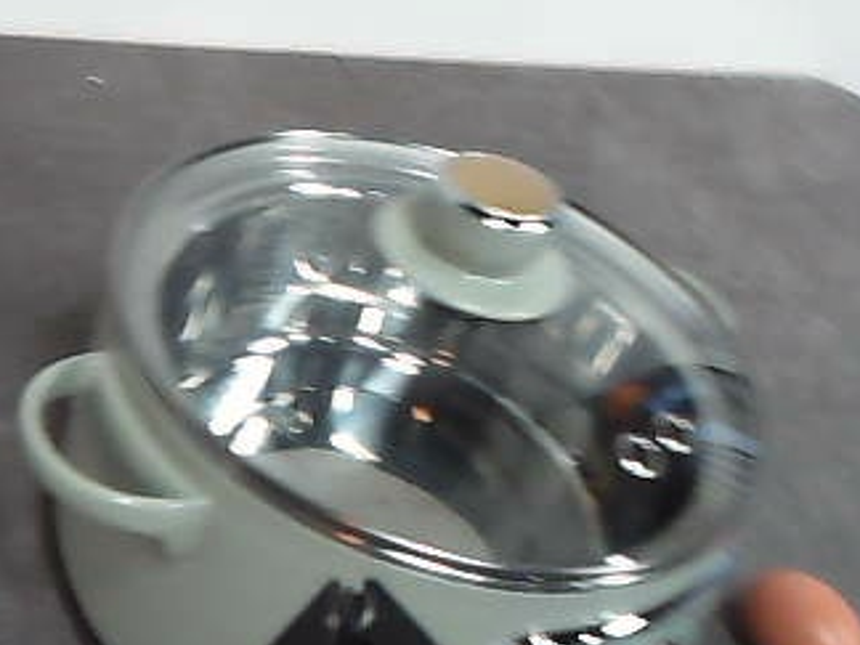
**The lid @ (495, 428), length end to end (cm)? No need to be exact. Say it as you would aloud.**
twenty-three centimetres

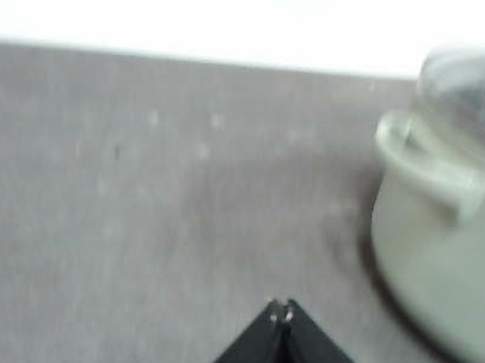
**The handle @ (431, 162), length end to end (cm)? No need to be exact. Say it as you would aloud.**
seven centimetres

